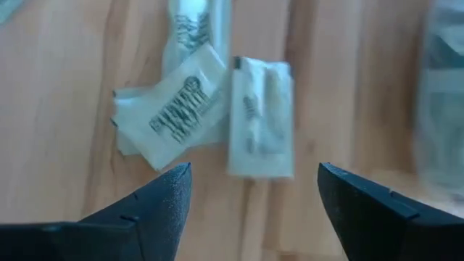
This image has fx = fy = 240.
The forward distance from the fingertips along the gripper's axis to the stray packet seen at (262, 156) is 0.02 m.
